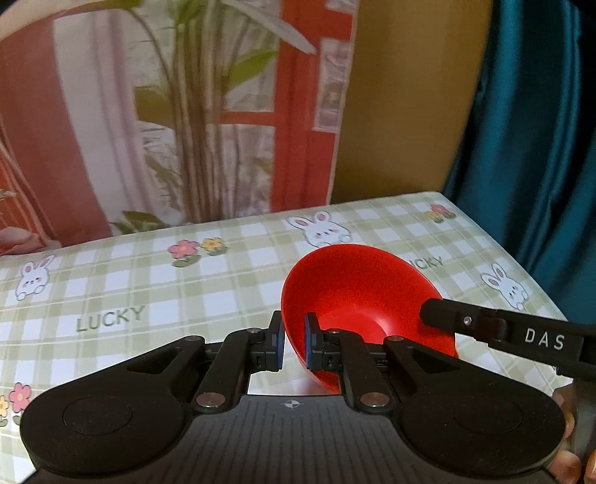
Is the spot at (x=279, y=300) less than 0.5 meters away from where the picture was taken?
Yes
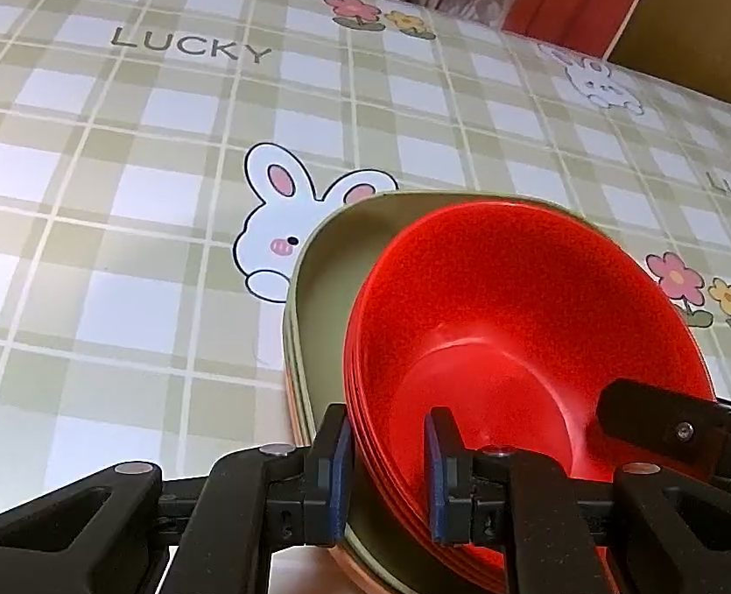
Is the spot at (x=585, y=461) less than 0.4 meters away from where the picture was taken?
Yes
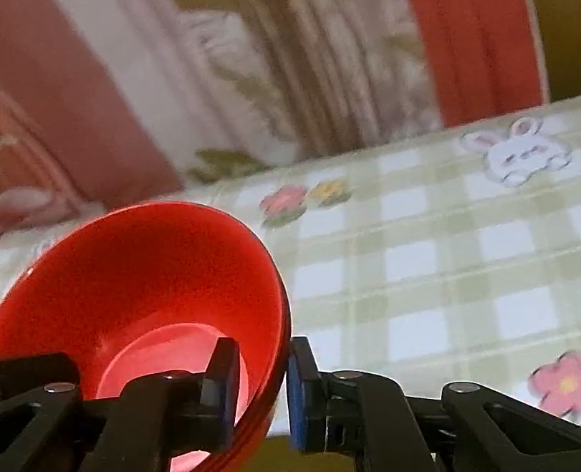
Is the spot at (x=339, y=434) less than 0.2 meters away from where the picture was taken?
Yes
